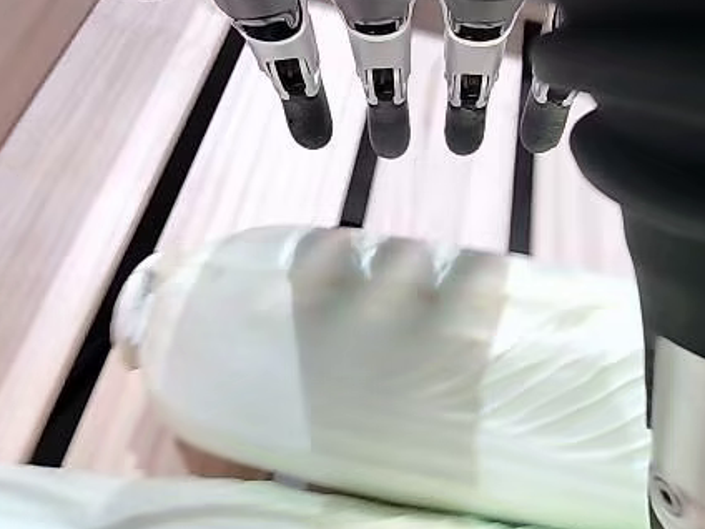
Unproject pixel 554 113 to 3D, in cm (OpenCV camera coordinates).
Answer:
(5.8, -4.3, 14.3)

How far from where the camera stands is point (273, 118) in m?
0.266

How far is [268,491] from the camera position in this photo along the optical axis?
0.563 ft

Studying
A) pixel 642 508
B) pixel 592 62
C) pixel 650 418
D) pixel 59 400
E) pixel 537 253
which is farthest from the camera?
pixel 537 253

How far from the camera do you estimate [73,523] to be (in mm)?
160

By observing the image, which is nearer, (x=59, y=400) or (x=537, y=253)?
(x=59, y=400)

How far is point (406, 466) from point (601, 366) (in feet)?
0.220

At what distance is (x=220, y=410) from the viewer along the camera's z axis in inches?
6.64

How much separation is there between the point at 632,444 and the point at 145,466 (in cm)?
15.6

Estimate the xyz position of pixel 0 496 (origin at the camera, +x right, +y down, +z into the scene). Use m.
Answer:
(-0.096, 0.065, 0.162)

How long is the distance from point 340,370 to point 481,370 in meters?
0.043

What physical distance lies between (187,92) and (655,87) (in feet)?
0.822

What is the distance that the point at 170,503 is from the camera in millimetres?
165

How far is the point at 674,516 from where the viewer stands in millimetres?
76

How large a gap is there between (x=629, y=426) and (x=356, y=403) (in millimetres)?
83

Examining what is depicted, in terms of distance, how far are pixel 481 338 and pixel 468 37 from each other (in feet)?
0.283

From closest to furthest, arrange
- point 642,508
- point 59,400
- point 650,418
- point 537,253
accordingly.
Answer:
point 650,418 → point 642,508 → point 59,400 → point 537,253

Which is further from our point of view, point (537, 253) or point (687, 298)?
point (537, 253)

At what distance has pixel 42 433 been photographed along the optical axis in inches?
7.40

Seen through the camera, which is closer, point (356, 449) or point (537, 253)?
point (356, 449)

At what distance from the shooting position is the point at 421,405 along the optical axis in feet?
0.519

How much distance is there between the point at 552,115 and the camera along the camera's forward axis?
14.4 centimetres

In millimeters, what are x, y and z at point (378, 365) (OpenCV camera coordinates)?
(8, 31, 161)
